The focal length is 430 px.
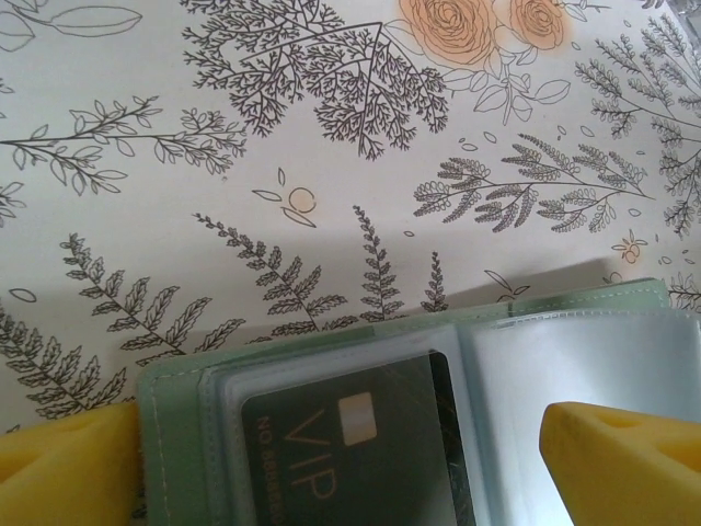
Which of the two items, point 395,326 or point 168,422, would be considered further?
point 395,326

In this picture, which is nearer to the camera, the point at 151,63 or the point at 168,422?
the point at 168,422

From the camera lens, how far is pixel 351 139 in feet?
0.418

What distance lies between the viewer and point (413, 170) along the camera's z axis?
5.25 inches

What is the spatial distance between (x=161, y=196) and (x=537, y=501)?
13.0 cm

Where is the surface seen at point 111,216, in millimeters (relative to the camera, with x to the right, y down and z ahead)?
(-58, -11, 101)

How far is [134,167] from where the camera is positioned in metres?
0.105

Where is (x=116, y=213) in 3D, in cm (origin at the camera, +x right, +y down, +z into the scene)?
(-5.7, -1.2, 10.1)

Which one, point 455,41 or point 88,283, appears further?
point 455,41

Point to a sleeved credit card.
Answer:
(329, 422)

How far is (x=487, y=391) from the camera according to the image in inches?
4.42

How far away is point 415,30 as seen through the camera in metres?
0.143

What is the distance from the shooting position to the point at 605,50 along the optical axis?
17.7 cm

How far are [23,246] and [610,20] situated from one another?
22.7 cm

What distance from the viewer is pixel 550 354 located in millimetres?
124

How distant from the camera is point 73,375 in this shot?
0.093 meters

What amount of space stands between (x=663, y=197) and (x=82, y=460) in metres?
0.210
